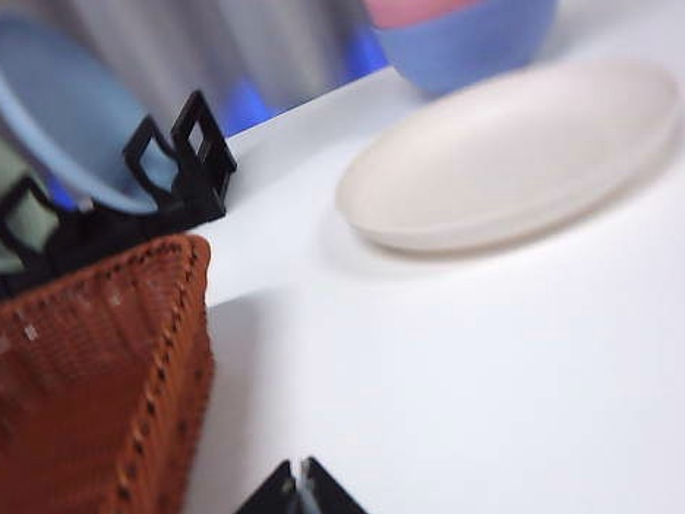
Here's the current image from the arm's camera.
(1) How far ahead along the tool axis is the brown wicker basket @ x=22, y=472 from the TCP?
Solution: 203 millimeters ahead.
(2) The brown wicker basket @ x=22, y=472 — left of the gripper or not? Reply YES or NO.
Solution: YES
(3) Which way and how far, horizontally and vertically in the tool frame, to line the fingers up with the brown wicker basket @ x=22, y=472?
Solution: Go 153 millimeters left and 124 millimeters down.
